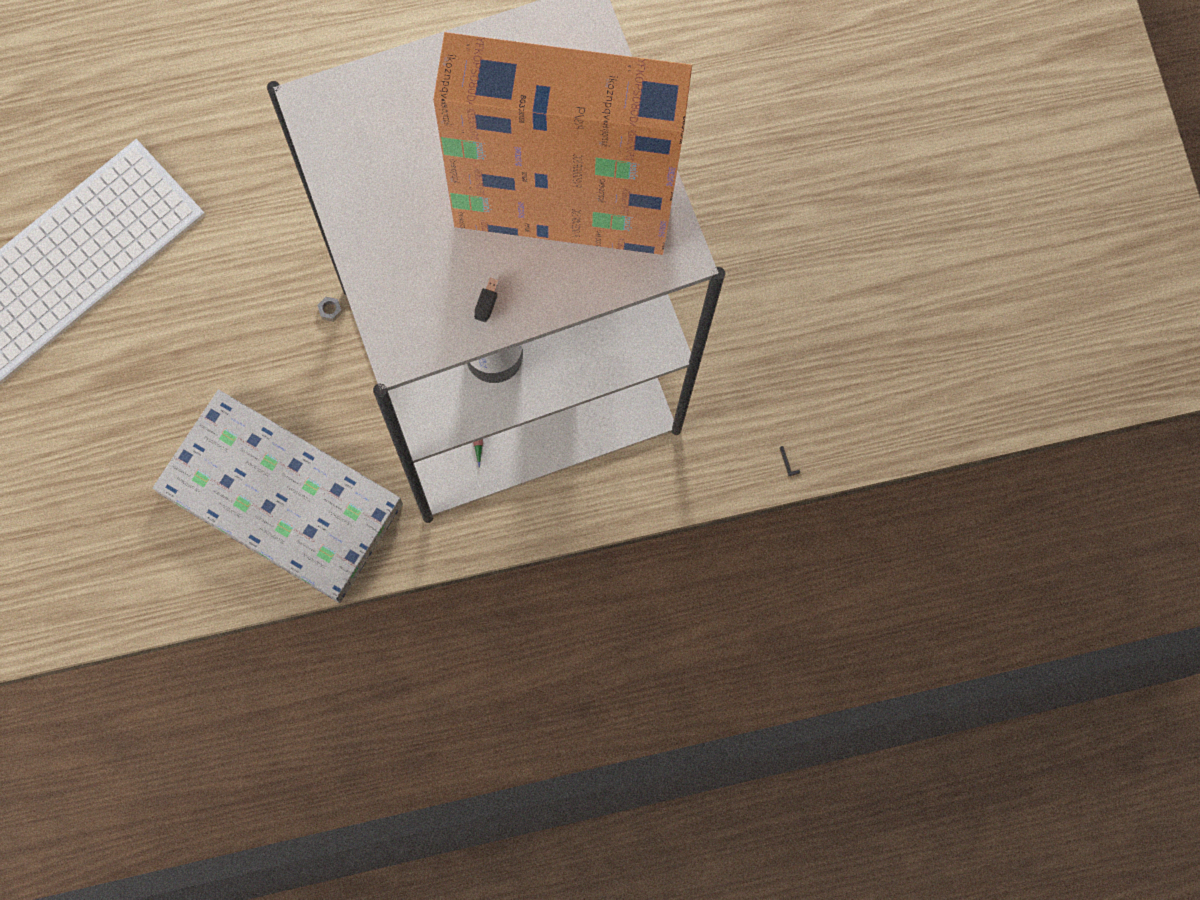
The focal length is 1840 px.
Give an estimate of the distance between the nut at [324, 304] and the box at [560, 141].
a: 184 cm b: 88 cm c: 42 cm d: 385 cm

b: 88 cm

Need depth of the box at [560, 141] from the camera.
a: 715 cm b: 242 cm c: 416 cm d: 141 cm

d: 141 cm

The surface at [432, 473] — depth?
a: 540 cm b: 344 cm c: 219 cm

c: 219 cm

Tell me the distance from the viewpoint to the plug at [486, 301].
a: 78 cm b: 329 cm c: 161 cm

c: 161 cm

